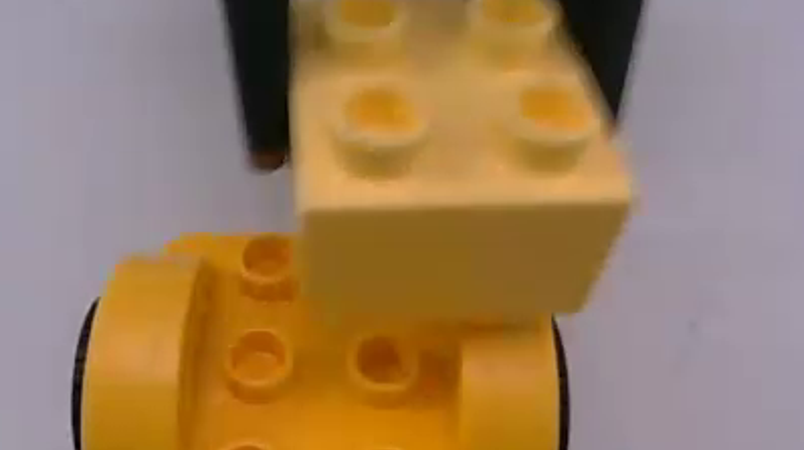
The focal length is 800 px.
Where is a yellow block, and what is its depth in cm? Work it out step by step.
Location: (221, 380)
Endpoints: (88, 361), (558, 384)
Size in pixels = sqrt((558 - 88)**2 + (384 - 361)**2) = 471 px
Real size ~ 5.4 cm
Distance from the camera = focal length * real size / size in pixels = 800 * 5.4 / 471 = 9.2 cm
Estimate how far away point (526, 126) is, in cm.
7.9
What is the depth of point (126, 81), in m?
0.175
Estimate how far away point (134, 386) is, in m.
0.091
